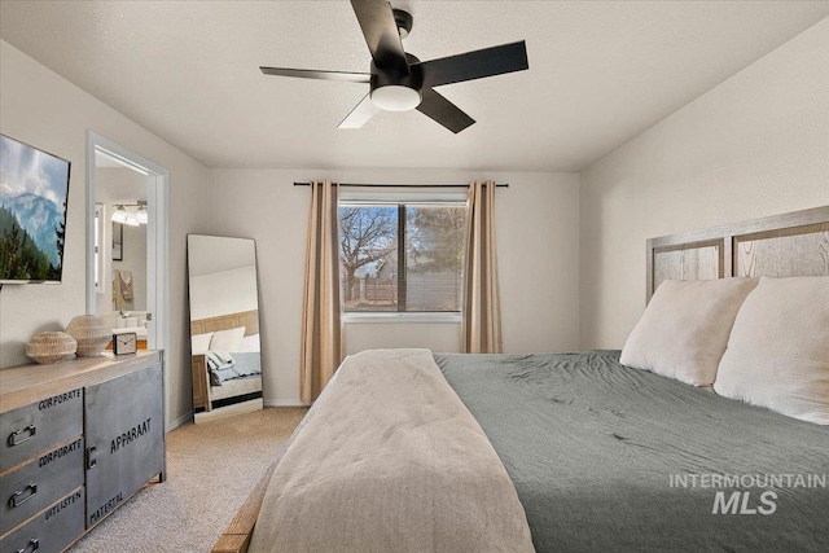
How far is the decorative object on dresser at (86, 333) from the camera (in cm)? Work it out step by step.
Edges: (65, 331), (112, 331)
Real span ≈ 26.8 cm
Span in pixels = 112 - 65 = 47 px
Focal length ≈ 440 px
Distance = focal length · real span / span in pixels = 440 · 26.8 / 47 = 250.9 cm
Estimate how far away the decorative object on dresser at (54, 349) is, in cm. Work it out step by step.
Edges: (25, 349), (76, 346)
Real span ≈ 26.7 cm
Span in pixels = √((76 - 25)² + (349 - 346)²) = 51 px
Distance = focal length · real span / span in pixels = 440 · 26.7 / 51 = 230.4 cm
